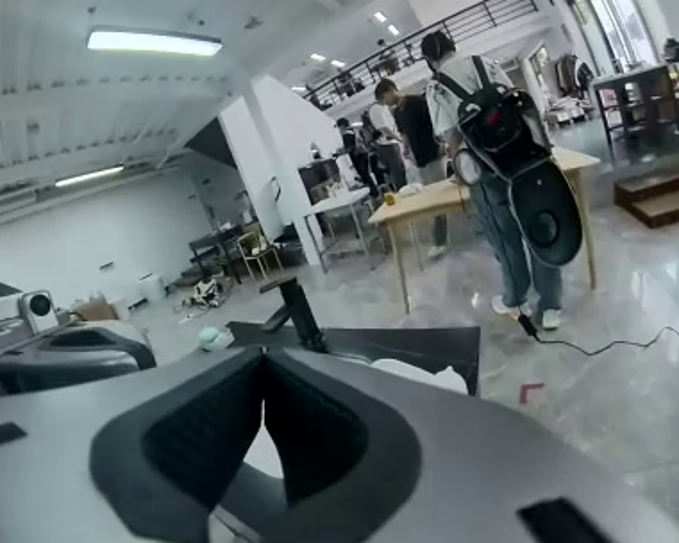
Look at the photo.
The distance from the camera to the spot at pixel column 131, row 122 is 259.9 centimetres.
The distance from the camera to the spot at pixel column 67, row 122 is 171.9 centimetres.
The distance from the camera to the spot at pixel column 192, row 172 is 439.6 centimetres.
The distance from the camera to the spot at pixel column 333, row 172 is 438.0 centimetres.
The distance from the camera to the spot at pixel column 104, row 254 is 347.8 centimetres.
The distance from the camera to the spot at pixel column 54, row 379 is 9.4 centimetres.
